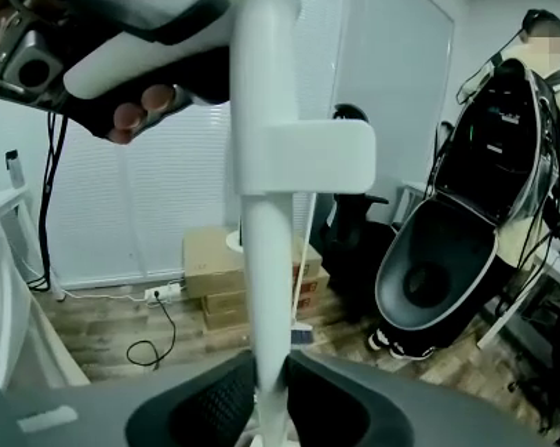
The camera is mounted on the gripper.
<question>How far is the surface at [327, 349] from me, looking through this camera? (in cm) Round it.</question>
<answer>Roughly 98 cm from the viewpoint.</answer>
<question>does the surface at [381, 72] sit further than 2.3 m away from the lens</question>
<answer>no</answer>
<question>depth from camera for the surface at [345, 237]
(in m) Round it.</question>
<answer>About 1.13 m from the camera.</answer>
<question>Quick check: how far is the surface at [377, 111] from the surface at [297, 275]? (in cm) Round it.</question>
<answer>That's roughly 125 cm.</answer>
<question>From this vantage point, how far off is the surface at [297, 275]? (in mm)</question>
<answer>That's 1053 mm.</answer>
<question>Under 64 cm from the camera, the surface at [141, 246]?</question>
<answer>no</answer>
